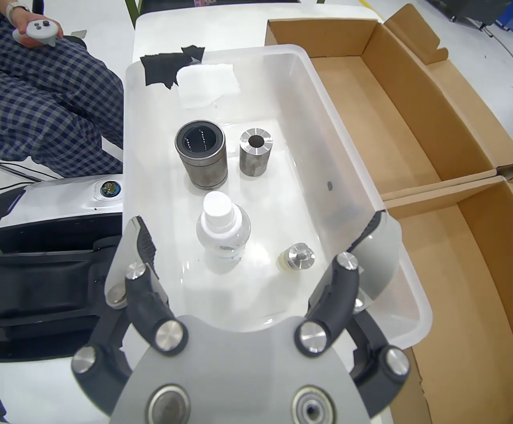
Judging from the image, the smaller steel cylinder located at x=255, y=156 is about 60 mm long.
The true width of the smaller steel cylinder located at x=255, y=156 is 35 mm.
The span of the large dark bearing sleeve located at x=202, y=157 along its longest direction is 77 mm.
